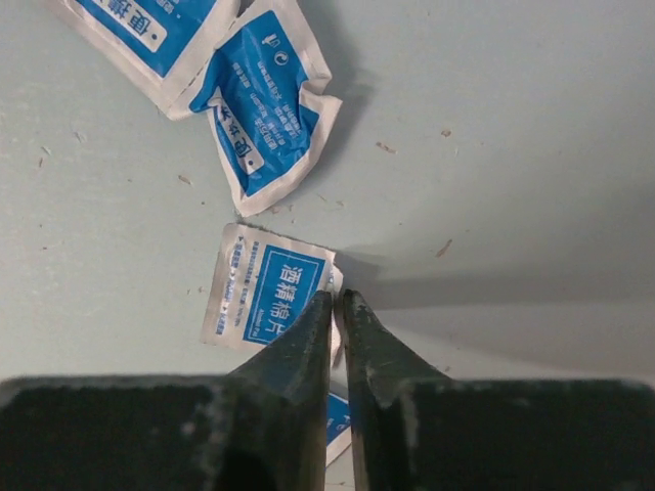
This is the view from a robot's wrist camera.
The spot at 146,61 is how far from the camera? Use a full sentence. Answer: The spot at 146,61 appears at a camera distance of 122 mm.
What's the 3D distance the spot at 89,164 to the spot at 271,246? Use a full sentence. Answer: The spot at 89,164 and the spot at 271,246 sit about 62 mm from each other.
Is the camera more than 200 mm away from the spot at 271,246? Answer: No.
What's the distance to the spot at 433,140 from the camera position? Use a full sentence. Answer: From the viewpoint of this photo, the spot at 433,140 is 125 mm away.
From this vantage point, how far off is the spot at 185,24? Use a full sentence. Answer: The scene depth at the spot at 185,24 is 117 mm.
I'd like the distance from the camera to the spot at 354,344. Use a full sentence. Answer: The distance from the camera to the spot at 354,344 is 95 mm.
